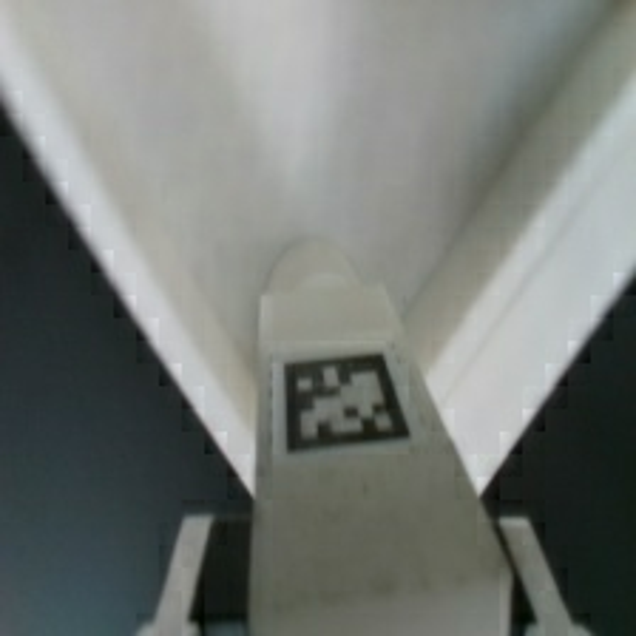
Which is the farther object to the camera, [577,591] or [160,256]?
[577,591]

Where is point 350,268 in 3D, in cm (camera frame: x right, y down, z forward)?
(0.9, -0.8, 14.1)

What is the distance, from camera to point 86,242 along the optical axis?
0.13m

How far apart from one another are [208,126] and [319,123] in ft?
0.10

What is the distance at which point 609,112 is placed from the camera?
0.12 metres

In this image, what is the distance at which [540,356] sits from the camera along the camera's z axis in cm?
12.5

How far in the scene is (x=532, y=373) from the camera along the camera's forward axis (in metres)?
0.12

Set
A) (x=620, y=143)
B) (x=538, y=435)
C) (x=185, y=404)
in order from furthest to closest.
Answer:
(x=538, y=435) > (x=185, y=404) > (x=620, y=143)

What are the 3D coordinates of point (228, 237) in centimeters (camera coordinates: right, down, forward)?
(-2.8, -1.3, 13.4)

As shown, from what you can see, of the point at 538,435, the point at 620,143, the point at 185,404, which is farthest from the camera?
the point at 538,435

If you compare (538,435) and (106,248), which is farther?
(538,435)

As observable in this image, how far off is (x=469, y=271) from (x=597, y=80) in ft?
0.14

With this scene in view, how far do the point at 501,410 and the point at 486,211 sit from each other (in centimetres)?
3.4

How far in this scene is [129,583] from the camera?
0.15 meters

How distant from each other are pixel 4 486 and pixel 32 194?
5.2cm

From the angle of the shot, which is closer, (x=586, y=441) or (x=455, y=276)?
(x=455, y=276)

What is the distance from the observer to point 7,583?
14.0cm

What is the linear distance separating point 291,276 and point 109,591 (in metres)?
0.08

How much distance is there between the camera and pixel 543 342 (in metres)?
0.12

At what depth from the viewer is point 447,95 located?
138 mm

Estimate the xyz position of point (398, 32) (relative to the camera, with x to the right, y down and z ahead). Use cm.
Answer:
(2.3, -4.7, 13.3)

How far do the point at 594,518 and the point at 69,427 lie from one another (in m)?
0.19

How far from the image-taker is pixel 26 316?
0.426 feet
